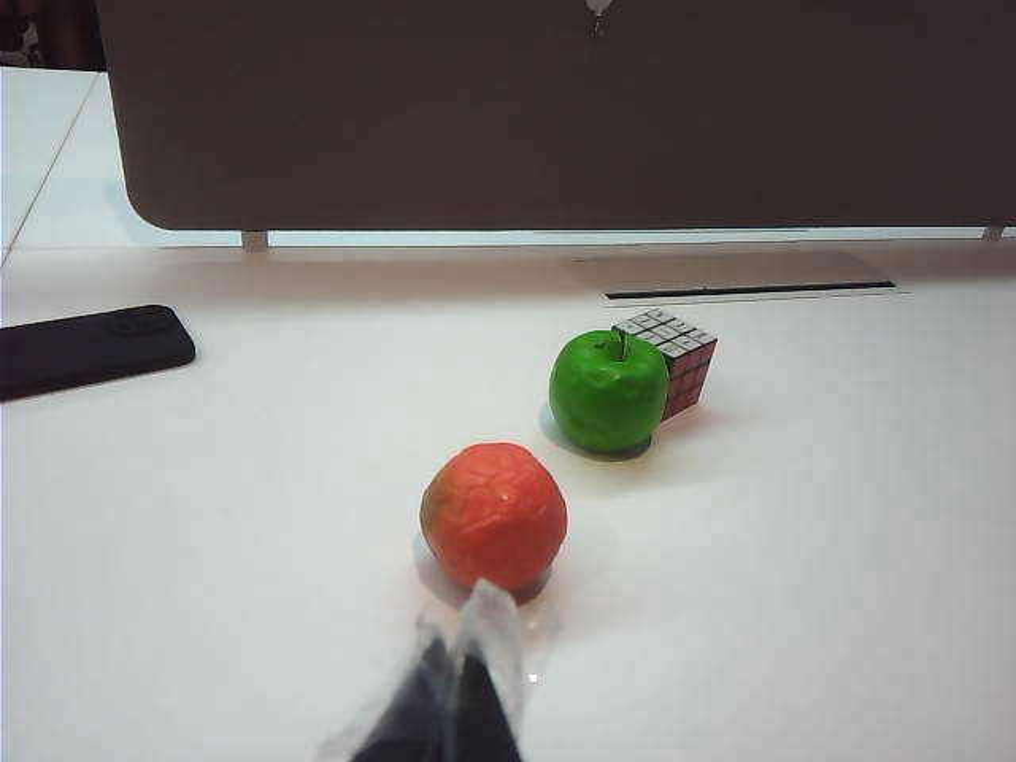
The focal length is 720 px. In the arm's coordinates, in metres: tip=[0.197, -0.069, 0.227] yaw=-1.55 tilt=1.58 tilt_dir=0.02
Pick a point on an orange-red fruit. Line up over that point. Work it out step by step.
Orange-red fruit: at (494, 515)
Spot straight below the gripper: below the picture
Offset right in the picture ~ 0.007 m
Offset up in the picture ~ 0.200 m
Picture right, in the arm's axes = (cos(yaw), sin(yaw)) = (cos(-1.55), sin(-1.55)) = (0.021, -1.000)
Picture up, in the arm's axes = (-sin(yaw), cos(yaw)) = (1.000, 0.021)
Move = offset right * picture right + offset up * picture up = 0.007 * (0.021, -1.000) + 0.200 * (1.000, 0.021) = (0.200, -0.003) m
New position = tip + move = (0.197, -0.069) + (0.200, -0.003) = (0.397, -0.072) m
Distance to move = sqrt(0.200**2 + (-0.003)**2) = 0.200 m
Lined up before moving (within 0.02 m)? 0.200 >= 0.02, so no
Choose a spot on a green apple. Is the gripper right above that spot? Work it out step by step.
Green apple: at (607, 392)
Spot straight below the gripper: below the picture
Offset right in the picture ~ 0.073 m
Offset up in the picture ~ 0.328 m
Picture right, in the arm's axes = (cos(yaw), sin(yaw)) = (cos(-1.55), sin(-1.55)) = (0.021, -1.000)
Picture up, in the arm's axes = (-sin(yaw), cos(yaw)) = (1.000, 0.021)
Move = offset right * picture right + offset up * picture up = 0.073 * (0.021, -1.000) + 0.328 * (1.000, 0.021) = (0.330, -0.066) m
New position = tip + move = (0.197, -0.069) + (0.330, -0.066) = (0.527, -0.135) m
Distance to move = sqrt(0.330**2 + (-0.066)**2) = 0.337 m
Lined up (within 0.02 m)? 0.337 >= 0.02, so no
